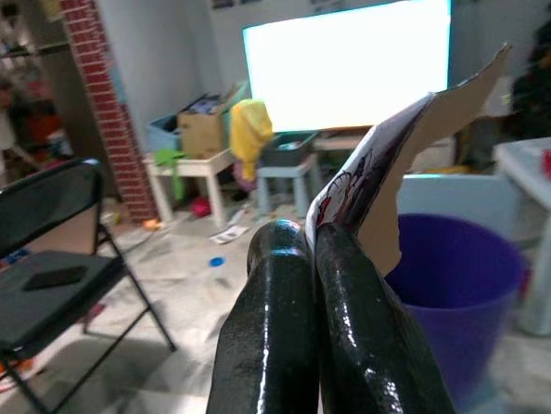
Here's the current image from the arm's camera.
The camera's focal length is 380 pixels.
Please report the distance between the lens and the point at (100, 280). No need to be exact.

about 108 centimeters

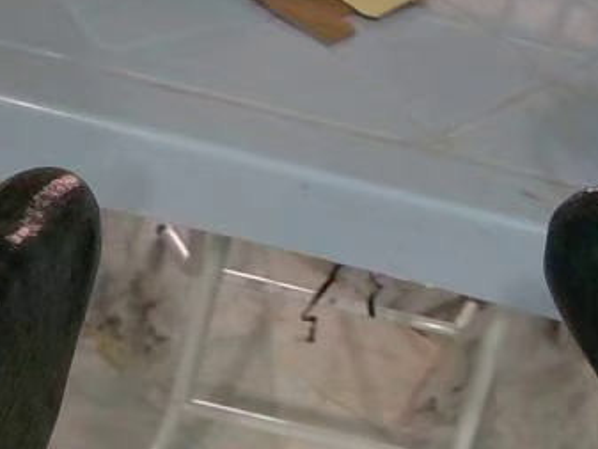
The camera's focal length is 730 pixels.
Please report the distance between the lens and the point at (306, 359). No need to be exact.

about 112 centimeters

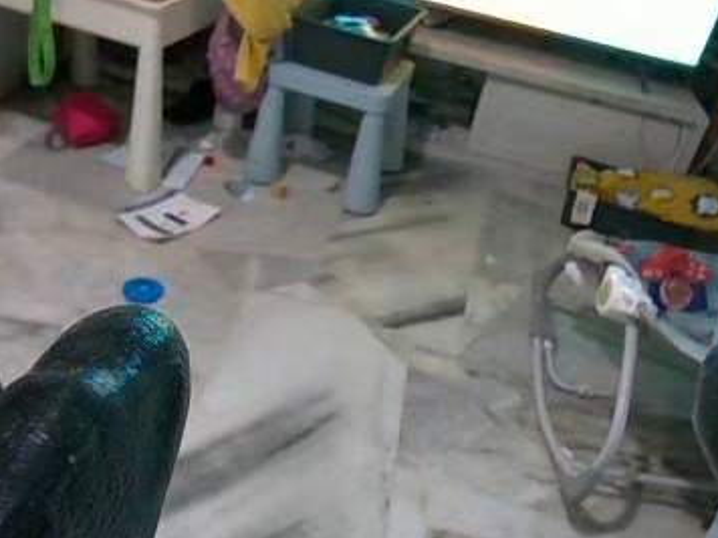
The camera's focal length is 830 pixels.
Please report the distance between the lens and the point at (462, 422). No need to be exact.

about 134 centimeters

